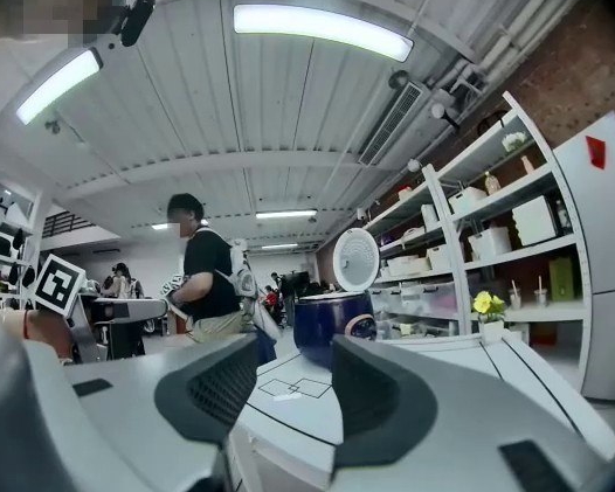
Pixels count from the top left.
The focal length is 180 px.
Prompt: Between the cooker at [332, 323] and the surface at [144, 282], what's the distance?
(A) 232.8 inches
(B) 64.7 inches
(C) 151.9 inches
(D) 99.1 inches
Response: (A)

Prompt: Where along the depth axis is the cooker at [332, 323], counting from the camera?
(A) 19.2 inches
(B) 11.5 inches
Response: (A)

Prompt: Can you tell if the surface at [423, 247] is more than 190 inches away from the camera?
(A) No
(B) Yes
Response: (A)

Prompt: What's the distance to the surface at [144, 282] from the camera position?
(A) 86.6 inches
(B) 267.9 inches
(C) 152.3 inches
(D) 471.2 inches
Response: (C)

